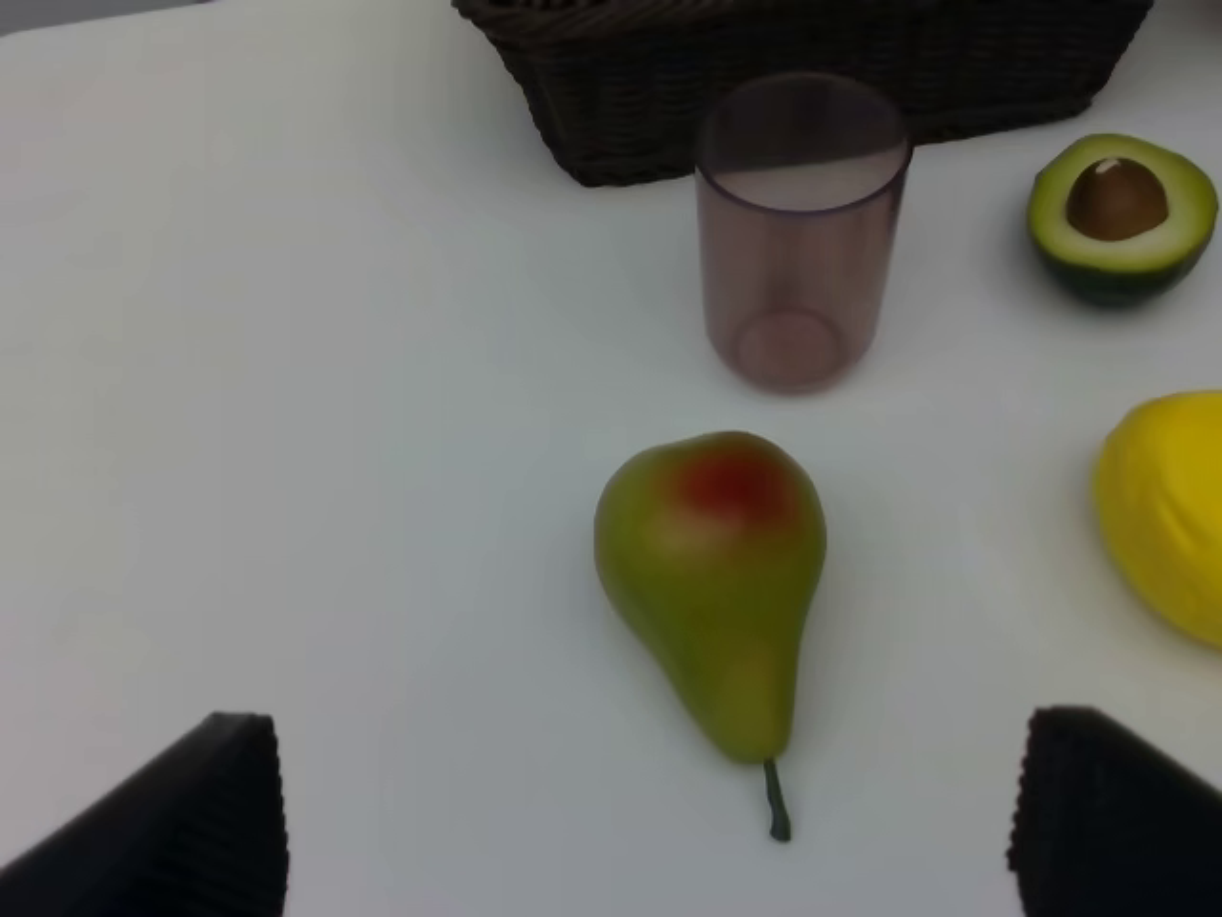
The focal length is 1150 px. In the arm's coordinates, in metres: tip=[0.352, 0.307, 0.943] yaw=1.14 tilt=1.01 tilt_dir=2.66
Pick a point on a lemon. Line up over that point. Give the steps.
Lemon: at (1169, 505)
Spot straight below the gripper: below the image
Gap right in the image ≈ 0.170 m
Gap up in the image ≈ 0.138 m
Image right, in the arm's axes = (cos(yaw), sin(yaw)) = (cos(1.14), sin(1.14)) = (0.418, 0.909)
Image up, in the arm's axes = (-sin(yaw), cos(yaw)) = (-0.909, 0.418)
Move = gap right × image right + gap up × image up = 0.170 × (0.418, 0.909) + 0.138 × (-0.909, 0.418) = (-0.054, 0.212) m
Target = tip + move = (0.352, 0.307) + (-0.054, 0.212) = (0.298, 0.519) m
Distance to move = √((-0.054)² + 0.212²) = 0.219 m
Lined up before the move (within 0.02 m)? 0.219 ≥ 0.02, so no
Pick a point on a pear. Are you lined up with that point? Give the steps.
Pear: at (711, 575)
Spot straight below the gripper: below the image
Gap right in the image ≈ 0.035 m
Gap up in the image ≈ 0.117 m
Image right, in the arm's axes = (cos(yaw), sin(yaw)) = (cos(1.14), sin(1.14)) = (0.418, 0.909)
Image up, in the arm's axes = (-sin(yaw), cos(yaw)) = (-0.909, 0.418)
Move = gap right × image right + gap up × image up = 0.035 × (0.418, 0.909) + 0.117 × (-0.909, 0.418) = (-0.092, 0.081) m
Target = tip + move = (0.352, 0.307) + (-0.092, 0.081) = (0.260, 0.388) m
Distance to move = √((-0.092)² + 0.081²) = 0.123 m
Lined up (within 0.02 m)? 0.123 ≥ 0.02, so no
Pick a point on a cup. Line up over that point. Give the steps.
Cup: at (802, 230)
Spot straight below the gripper: below the image
Gap right in the image ≈ 0.063 m
Gap up in the image ≈ 0.214 m
Image right, in the arm's axes = (cos(yaw), sin(yaw)) = (cos(1.14), sin(1.14)) = (0.418, 0.909)
Image up, in the arm's axes = (-sin(yaw), cos(yaw)) = (-0.909, 0.418)
Move = gap right × image right + gap up × image up = 0.063 × (0.418, 0.909) + 0.214 × (-0.909, 0.418) = (-0.168, 0.147) m
Target = tip + move = (0.352, 0.307) + (-0.168, 0.147) = (0.184, 0.454) m
Distance to move = √((-0.168)² + 0.147²) = 0.223 m
Lined up before the move (within 0.02 m)? 0.223 ≥ 0.02, so no
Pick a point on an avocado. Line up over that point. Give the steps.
Avocado: at (1121, 213)
Spot straight below the gripper: below the image
Gap right in the image ≈ 0.189 m
Gap up in the image ≈ 0.263 m
Image right, in the arm's axes = (cos(yaw), sin(yaw)) = (cos(1.14), sin(1.14)) = (0.418, 0.909)
Image up, in the arm's axes = (-sin(yaw), cos(yaw)) = (-0.909, 0.418)
Move = gap right × image right + gap up × image up = 0.189 × (0.418, 0.909) + 0.263 × (-0.909, 0.418) = (-0.160, 0.282) m
Target = tip + move = (0.352, 0.307) + (-0.160, 0.282) = (0.192, 0.589) m
Distance to move = √((-0.160)² + 0.282²) = 0.324 m
Lined up before the move (within 0.02 m)? 0.324 ≥ 0.02, so no
